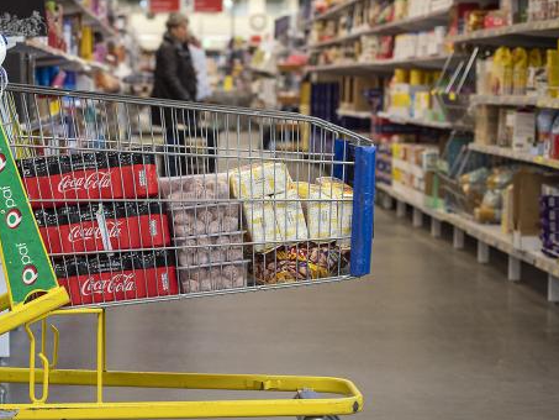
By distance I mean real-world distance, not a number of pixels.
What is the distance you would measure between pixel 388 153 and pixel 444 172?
101 inches

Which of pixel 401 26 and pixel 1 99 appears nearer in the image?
pixel 1 99

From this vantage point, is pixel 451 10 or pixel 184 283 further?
pixel 451 10

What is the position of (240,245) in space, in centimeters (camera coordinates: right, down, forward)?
(-10, 9, 300)

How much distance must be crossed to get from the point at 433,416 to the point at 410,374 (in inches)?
23.1

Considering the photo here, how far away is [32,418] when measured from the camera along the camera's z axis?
2900mm

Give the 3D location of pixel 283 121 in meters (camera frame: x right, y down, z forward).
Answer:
(0.01, -0.22, 3.09)

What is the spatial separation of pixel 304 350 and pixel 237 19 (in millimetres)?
33456

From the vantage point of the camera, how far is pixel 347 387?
10.4ft

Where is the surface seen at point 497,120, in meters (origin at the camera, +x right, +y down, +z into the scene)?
(1.33, -0.55, 7.59)

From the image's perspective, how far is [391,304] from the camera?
19.3 ft

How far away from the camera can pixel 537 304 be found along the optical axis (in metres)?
5.94

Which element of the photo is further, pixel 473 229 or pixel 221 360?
pixel 473 229

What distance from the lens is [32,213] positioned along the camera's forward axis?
2862mm

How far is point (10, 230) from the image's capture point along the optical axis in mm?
2837

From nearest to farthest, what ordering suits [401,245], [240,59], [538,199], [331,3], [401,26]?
[538,199], [401,245], [401,26], [331,3], [240,59]

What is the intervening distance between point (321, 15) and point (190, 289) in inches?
521

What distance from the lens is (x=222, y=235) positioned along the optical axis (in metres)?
3.02

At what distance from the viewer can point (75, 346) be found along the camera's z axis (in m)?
4.72

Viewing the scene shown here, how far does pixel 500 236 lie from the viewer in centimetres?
688

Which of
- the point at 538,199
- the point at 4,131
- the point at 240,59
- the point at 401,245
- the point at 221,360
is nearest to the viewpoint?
the point at 4,131

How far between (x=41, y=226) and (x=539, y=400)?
1849 millimetres

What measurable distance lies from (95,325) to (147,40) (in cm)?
3176
